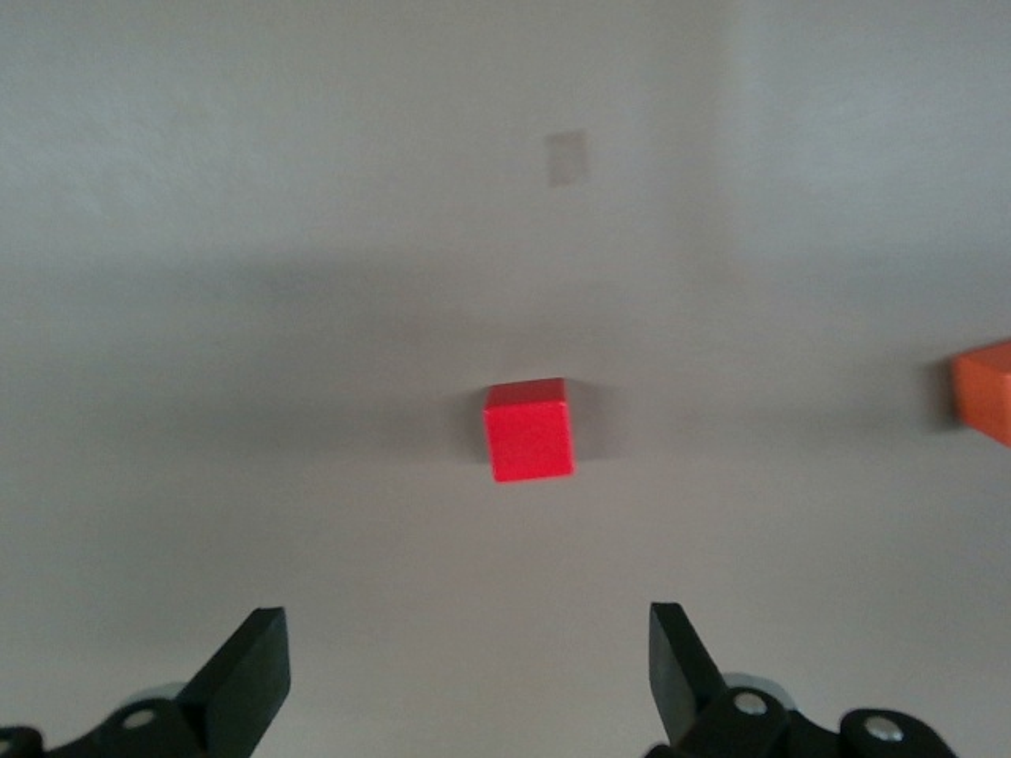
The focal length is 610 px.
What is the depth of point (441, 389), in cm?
40.3
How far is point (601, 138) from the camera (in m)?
0.356
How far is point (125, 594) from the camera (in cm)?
45.6
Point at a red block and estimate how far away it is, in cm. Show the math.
Position in the image: (528, 430)
Edge pixels: (522, 383), (534, 477)
Apparent size = √((534 − 522)² + (477 − 383)²) = 95 px
Actual size ≈ 5.8 cm
Depth = focal length × actual size ÷ apparent size = 610 × 5.8 ÷ 95 = 37.2 cm
